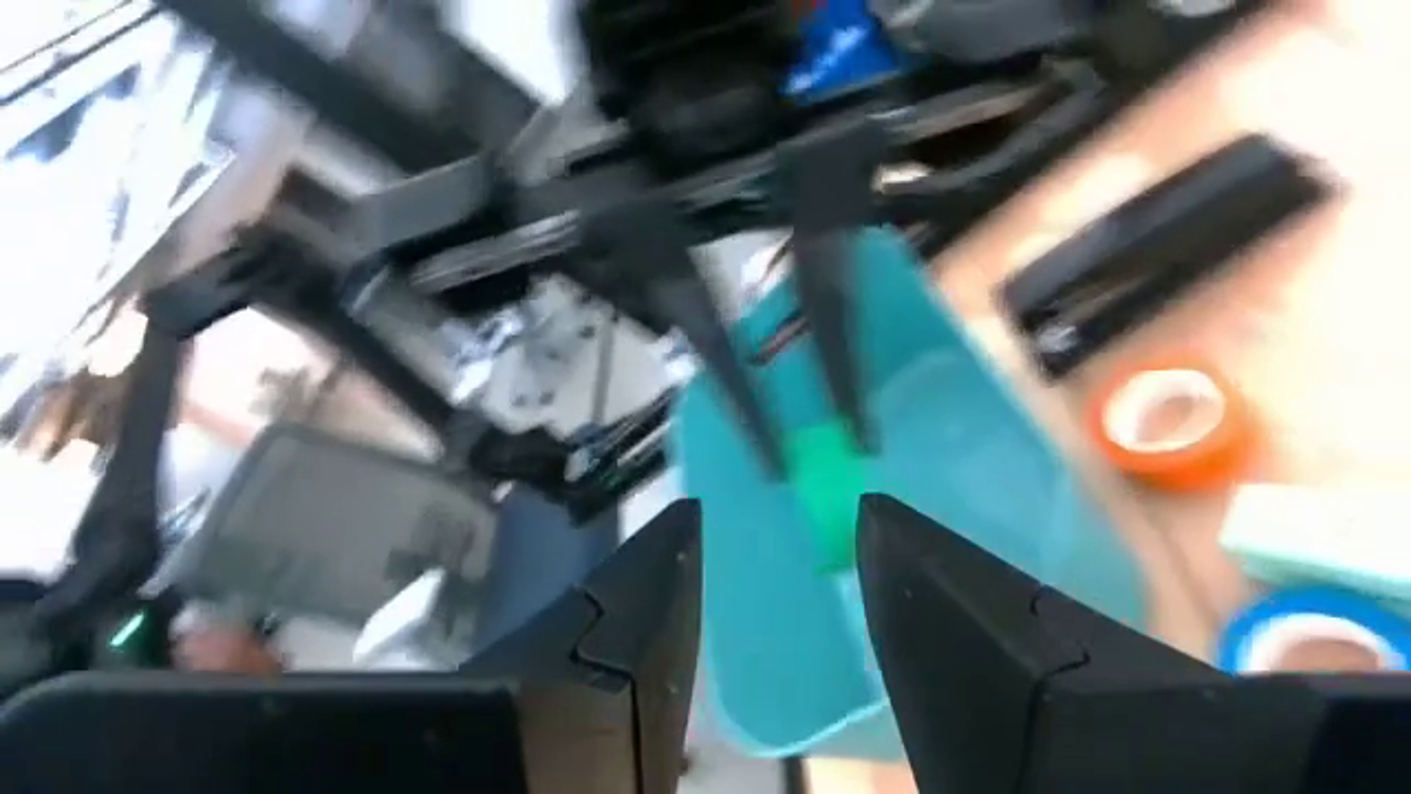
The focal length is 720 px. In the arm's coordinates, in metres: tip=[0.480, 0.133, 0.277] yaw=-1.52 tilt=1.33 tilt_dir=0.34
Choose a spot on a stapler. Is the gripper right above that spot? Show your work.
Stapler: pixel (1169, 219)
Going straight down, the gripper lands: below the image
Gap right in the image ≈ 0.079 m
Gap up in the image ≈ 0.246 m
Image right, in the arm's axes = (cos(yaw), sin(yaw)) = (cos(-1.52), sin(-1.52)) = (0.051, -0.999)
Image up, in the arm's axes = (-sin(yaw), cos(yaw)) = (0.999, 0.051)
Move = gap right × image right + gap up × image up = 0.079 × (0.051, -0.999) + 0.246 × (0.999, 0.051) = (0.250, -0.066) m
New position = tip + move = (0.480, 0.133) + (0.250, -0.066) = (0.730, 0.067) m
Distance to move = √(0.250² + (-0.066)²) = 0.259 m
Lined up (within 0.02 m)? 0.259 ≥ 0.02, so no
